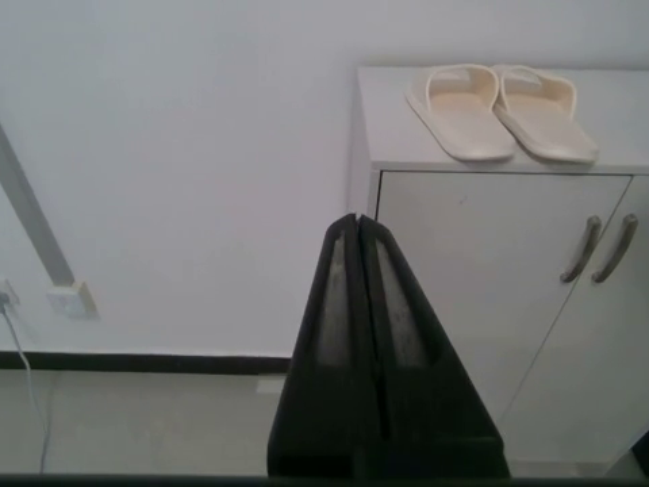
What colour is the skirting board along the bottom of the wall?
Black
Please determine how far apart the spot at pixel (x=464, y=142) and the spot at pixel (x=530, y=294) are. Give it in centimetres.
21.4 cm
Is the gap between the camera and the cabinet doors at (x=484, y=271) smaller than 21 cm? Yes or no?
no
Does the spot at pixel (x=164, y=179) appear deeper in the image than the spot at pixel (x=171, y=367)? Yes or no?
no
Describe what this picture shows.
A closed black gripper points into a room where a pair of slippers sits on top of a low cabinet against a plain wall.
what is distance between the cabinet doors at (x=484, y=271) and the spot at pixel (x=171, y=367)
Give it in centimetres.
77.6 cm
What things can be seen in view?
Slippers, cabinet, gripper, wall, floor, cable, wall socket
